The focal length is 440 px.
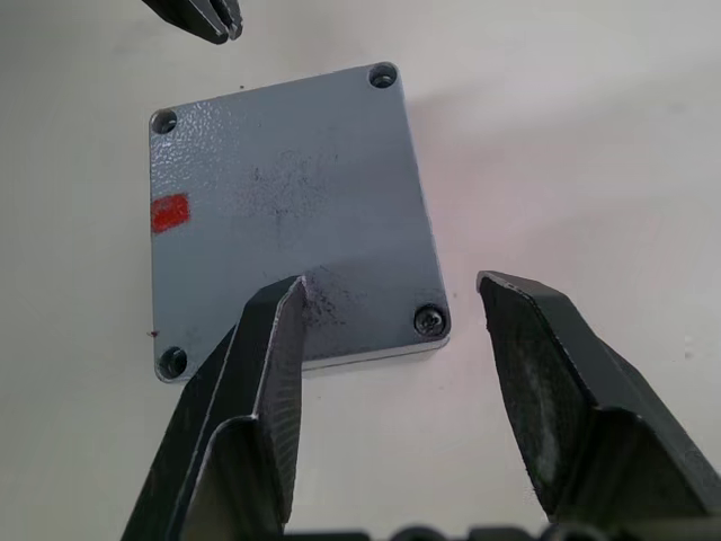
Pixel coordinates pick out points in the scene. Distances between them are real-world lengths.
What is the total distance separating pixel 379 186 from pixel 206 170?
4.8 cm

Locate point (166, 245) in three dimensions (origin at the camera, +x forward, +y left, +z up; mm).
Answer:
(117, 52, 6)

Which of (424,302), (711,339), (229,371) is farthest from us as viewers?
(711,339)

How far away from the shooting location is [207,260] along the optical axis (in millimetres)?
116

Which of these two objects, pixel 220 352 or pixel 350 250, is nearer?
pixel 220 352

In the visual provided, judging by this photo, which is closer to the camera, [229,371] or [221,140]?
[229,371]

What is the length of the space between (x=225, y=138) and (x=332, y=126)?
0.100 ft

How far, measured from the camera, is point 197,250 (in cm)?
11.6

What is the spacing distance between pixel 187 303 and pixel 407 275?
0.06 m

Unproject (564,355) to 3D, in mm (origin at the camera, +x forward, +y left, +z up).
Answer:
(63, -29, -12)

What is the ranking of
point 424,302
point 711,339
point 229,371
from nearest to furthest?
point 229,371, point 424,302, point 711,339

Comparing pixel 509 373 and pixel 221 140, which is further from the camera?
pixel 221 140

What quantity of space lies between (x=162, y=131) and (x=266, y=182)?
1.53 inches

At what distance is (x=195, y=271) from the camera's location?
0.378 ft

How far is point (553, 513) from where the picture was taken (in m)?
0.07

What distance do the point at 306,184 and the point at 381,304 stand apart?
1.52 inches

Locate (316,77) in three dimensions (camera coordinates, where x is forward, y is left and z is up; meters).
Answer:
(0.126, 0.013, 0.055)

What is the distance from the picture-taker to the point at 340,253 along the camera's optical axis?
11.2cm

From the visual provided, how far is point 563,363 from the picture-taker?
2.46 inches

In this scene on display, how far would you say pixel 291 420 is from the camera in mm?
73

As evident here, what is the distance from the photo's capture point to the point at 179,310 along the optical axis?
0.11m

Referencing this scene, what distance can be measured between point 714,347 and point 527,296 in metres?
0.12

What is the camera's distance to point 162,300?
11.3cm
